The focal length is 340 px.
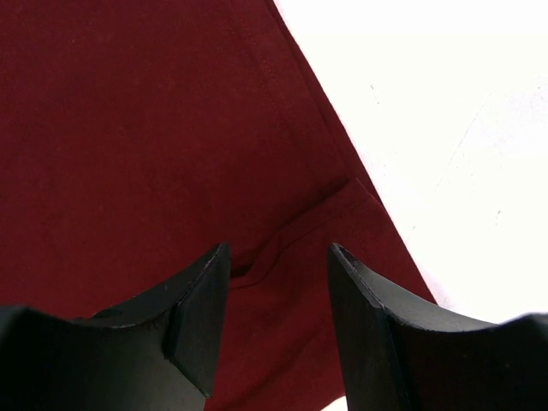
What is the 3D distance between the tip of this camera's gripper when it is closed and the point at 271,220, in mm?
41

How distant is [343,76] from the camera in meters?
0.174

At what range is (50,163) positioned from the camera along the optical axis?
17.9cm

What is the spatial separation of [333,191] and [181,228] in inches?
3.43

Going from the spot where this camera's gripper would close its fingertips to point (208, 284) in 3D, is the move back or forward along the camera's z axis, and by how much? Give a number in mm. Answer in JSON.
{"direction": "back", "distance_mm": 45}

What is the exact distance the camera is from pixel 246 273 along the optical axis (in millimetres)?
194

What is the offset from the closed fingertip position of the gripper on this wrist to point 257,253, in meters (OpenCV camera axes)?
(-0.012, 0.006, 0.042)

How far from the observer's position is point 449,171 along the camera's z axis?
18.5 cm

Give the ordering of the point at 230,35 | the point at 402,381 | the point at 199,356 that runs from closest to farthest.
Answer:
1. the point at 402,381
2. the point at 199,356
3. the point at 230,35

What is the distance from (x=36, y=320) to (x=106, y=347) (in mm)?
13

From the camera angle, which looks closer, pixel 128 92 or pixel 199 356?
pixel 199 356

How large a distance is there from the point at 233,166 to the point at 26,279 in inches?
5.35

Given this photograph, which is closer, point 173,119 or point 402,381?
point 402,381

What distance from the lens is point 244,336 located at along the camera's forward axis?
0.199 meters

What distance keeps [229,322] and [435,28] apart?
19.4 cm

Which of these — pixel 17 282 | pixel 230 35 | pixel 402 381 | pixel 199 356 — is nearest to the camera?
pixel 402 381

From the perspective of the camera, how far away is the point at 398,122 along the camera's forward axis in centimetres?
17.9

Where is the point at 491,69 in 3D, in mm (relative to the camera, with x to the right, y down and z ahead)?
(110, -74, 174)

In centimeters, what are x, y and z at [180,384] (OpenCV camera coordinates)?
(-2.3, 4.0, 7.7)

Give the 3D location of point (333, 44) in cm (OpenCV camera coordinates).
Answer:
(2.7, -8.5, 17.1)

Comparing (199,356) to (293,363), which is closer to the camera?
(199,356)

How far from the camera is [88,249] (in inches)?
7.41

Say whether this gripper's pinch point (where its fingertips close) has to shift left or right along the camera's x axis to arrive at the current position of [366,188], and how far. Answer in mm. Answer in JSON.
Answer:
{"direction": "right", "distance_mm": 49}

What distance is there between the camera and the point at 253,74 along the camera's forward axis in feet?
0.568

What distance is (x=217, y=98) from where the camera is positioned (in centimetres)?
17.6

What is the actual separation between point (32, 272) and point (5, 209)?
38mm

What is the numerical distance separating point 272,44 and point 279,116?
35mm
